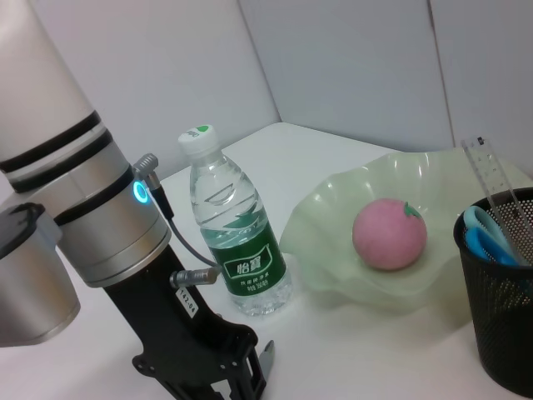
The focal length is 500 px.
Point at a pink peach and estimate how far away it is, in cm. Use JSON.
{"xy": [389, 234], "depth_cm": 42.8}
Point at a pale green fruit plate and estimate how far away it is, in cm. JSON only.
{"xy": [333, 250], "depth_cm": 48.5}
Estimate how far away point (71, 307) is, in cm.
24.5
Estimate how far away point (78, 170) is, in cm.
26.6
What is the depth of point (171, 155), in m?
0.866
